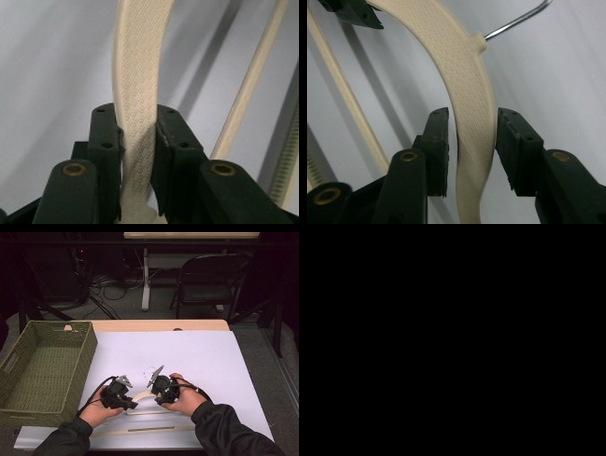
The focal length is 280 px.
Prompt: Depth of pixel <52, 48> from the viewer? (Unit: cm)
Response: 13.4

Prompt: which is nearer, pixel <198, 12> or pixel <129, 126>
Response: pixel <129, 126>

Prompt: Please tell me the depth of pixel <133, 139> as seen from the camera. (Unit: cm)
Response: 8.5

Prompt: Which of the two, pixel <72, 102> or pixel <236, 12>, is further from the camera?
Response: pixel <236, 12>

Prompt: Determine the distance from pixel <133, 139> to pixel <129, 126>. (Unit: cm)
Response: 0.4

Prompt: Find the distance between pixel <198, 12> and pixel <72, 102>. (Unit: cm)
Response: 9.1

